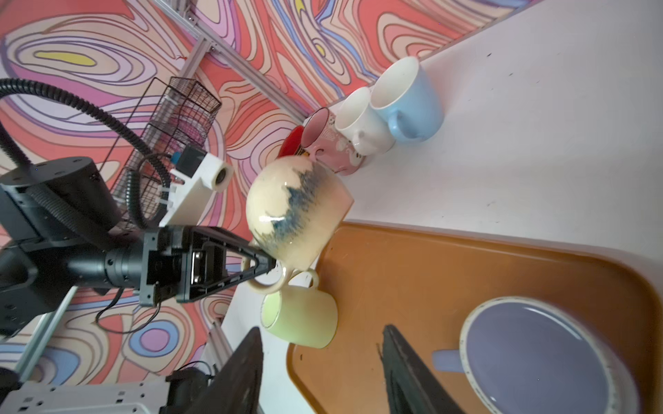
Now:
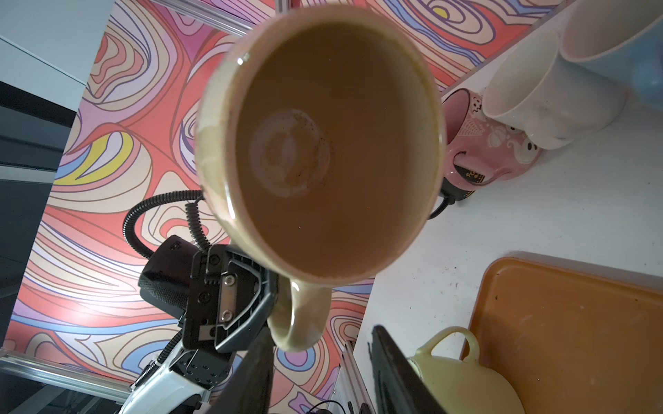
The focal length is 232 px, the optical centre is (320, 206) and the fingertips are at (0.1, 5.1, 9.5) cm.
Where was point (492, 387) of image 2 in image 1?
[322, 302]
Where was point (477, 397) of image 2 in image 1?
[314, 305]
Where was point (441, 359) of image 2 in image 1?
[295, 287]
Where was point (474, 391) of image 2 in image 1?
[312, 306]
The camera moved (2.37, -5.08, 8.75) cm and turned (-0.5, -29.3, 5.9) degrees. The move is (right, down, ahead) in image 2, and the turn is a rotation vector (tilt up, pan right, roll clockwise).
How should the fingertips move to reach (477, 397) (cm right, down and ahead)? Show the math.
Match in image 1: (314, 305)
Lens distortion: small
With the camera's turn undone = (314, 305) rotated by (0.5, 29.3, -5.9) degrees = (454, 310)
Disparity in y = 310 - 397 = -87 px
Pixels from centre = 310 - 206 = 104 px
Depth = (focal length · move down - pixels from centre · move ahead) / disparity = (232 · (-5.08) - 104 · 8.75) / (-87) = (-1178.56 - 910) / (-87) = -2088.56 / (-87) = 24.0 cm
Right of the camera ≈ 16.4 cm
Down from the camera ≈ 18.4 cm
From the fingertips = (right, down, depth) - fingertips = (16.4, 18.4, 24.0) - (0.1, 5.1, 9.5) = (16.3, 13.3, 14.5) cm
Is that point where the fingertips would close? no
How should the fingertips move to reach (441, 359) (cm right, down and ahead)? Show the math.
Match in image 1: (295, 287)
Lens distortion: small
With the camera's turn undone = (295, 287) rotated by (0.5, 29.3, -5.9) degrees = (429, 288)
Disparity in y = 288 - 359 = -71 px
Pixels from centre = 288 - 206 = 82 px
Depth = (focal length · move down - pixels from centre · move ahead) / disparity = (232 · (-5.08) - 82 · 8.75) / (-71) = (-1178.56 - 717.5) / (-71) = -1896.06 / (-71) = 26.7 cm
Right of the camera ≈ 14.0 cm
Down from the camera ≈ 16.4 cm
From the fingertips = (right, down, depth) - fingertips = (14.0, 16.4, 26.7) - (0.1, 5.1, 9.5) = (13.9, 11.3, 17.2) cm
Is that point where the fingertips would close? no
